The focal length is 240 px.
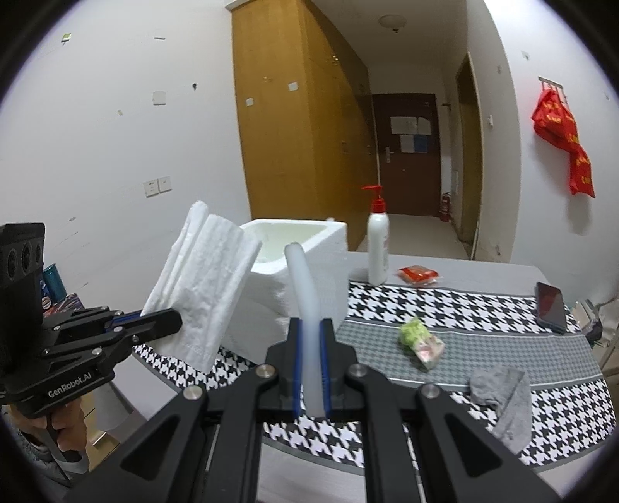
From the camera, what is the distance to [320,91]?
4.572 ft

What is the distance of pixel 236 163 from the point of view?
62.38 inches

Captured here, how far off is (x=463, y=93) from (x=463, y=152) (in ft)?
2.384

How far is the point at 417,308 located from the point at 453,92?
3.170 meters

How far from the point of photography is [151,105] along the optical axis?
0.859 meters

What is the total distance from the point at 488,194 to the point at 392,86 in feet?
8.763

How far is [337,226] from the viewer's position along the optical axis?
0.327m

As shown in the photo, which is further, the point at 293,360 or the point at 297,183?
the point at 297,183

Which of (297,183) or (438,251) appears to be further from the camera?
(438,251)

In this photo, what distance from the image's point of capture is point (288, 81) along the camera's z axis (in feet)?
4.032

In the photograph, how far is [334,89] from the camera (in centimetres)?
162.5

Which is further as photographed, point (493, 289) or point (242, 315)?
point (493, 289)

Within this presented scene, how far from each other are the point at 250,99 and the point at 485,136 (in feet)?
6.077

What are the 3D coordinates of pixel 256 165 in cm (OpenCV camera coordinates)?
(-38.9, -71.8, 160.8)

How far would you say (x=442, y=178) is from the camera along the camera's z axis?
3175 millimetres

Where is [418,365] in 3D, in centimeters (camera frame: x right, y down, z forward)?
(14.7, 13.8, 27.6)

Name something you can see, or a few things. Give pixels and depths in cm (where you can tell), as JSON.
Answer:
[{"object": "pump bottle", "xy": [378, 248], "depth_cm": 43.9}, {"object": "red packet", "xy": [418, 275], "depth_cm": 44.8}, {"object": "grey sock", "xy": [503, 402]}, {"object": "dark phone", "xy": [549, 306]}, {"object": "flat white foam sheet", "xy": [304, 294], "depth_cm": 13.4}, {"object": "table", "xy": [484, 310], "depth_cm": 34.3}]

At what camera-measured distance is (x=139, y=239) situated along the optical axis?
3.234 feet
